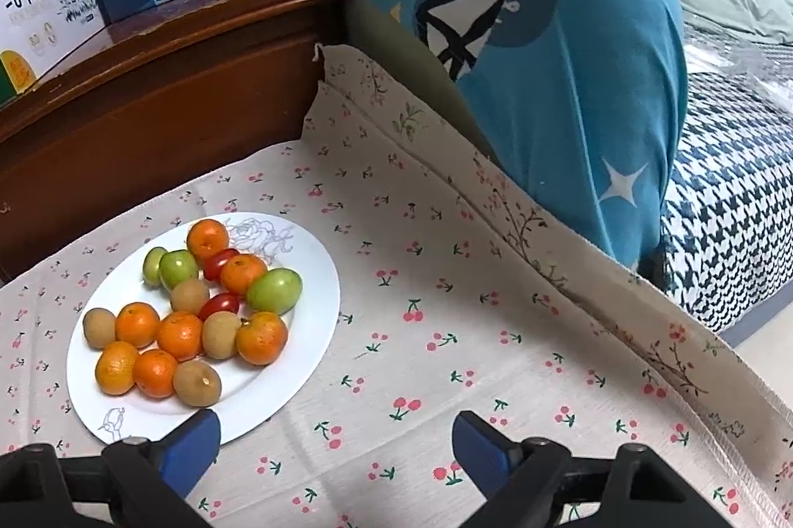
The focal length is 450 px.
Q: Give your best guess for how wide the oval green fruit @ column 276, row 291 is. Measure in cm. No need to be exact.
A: My estimate is 4 centimeters.
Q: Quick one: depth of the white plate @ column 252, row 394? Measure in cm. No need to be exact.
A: Its depth is about 25 centimeters.
